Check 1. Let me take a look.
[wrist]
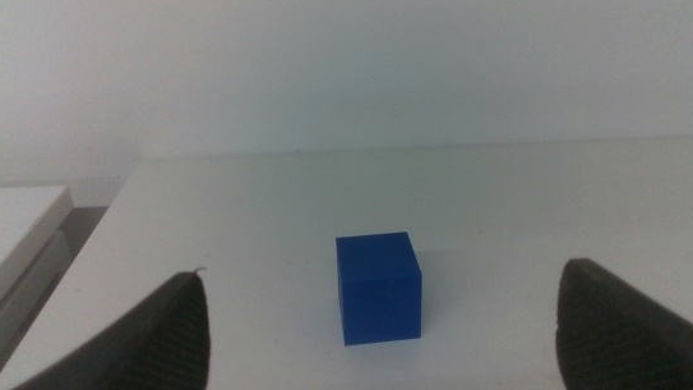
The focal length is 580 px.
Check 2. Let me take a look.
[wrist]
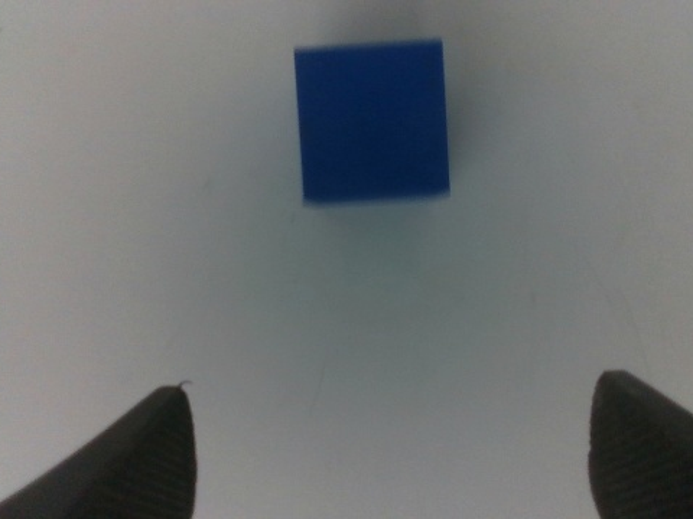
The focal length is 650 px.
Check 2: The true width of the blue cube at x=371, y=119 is 5 centimetres.
